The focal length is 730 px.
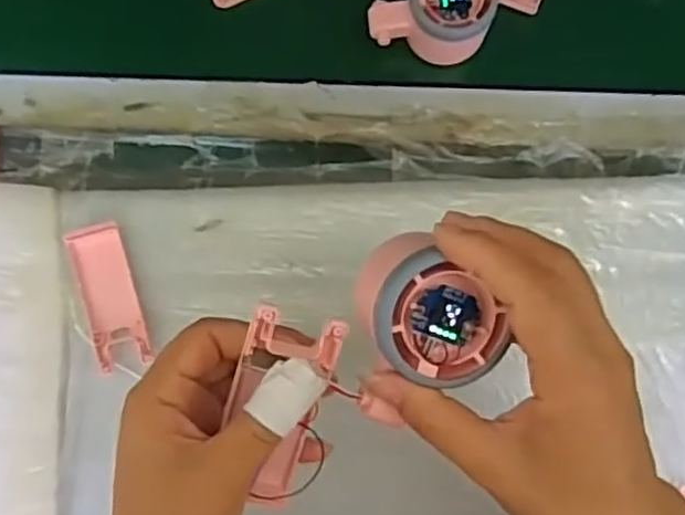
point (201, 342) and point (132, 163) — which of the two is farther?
point (132, 163)

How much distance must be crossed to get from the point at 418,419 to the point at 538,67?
35.0 cm

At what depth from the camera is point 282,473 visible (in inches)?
13.35

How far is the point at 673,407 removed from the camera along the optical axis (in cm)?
50.7

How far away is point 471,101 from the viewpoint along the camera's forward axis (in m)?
0.545

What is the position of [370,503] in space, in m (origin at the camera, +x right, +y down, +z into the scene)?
(0.019, 0.173, 0.506)

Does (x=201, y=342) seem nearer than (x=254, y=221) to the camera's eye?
Yes

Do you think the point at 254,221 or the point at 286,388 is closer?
the point at 286,388

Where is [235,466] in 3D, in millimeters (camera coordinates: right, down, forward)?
(-43, 84, 284)

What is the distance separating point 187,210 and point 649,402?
347 millimetres

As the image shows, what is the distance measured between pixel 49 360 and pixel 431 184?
11.85 inches

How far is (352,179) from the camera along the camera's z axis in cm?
53.1

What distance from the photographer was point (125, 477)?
29.1 cm

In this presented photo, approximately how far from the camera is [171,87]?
54.9 centimetres

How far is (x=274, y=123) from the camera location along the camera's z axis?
0.533 meters

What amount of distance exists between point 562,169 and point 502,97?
0.068 meters

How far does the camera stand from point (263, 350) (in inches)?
11.76

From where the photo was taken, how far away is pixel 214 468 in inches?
11.21

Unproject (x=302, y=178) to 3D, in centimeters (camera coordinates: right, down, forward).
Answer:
(-3.0, -5.6, 53.0)

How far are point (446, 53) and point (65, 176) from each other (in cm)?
29.4

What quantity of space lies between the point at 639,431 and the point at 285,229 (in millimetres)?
293
